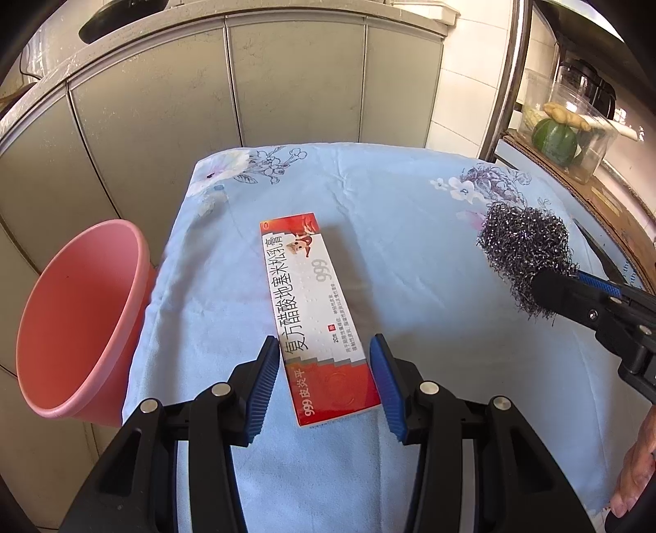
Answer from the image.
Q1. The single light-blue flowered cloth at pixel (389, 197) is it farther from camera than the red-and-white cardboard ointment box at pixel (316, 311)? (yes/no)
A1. Yes

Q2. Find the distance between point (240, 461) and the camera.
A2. Close to 10.3 centimeters.

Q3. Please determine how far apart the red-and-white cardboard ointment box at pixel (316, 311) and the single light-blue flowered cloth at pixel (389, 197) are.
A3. 15.6 centimeters

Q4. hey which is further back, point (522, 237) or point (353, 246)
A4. Point (353, 246), it's more distant.

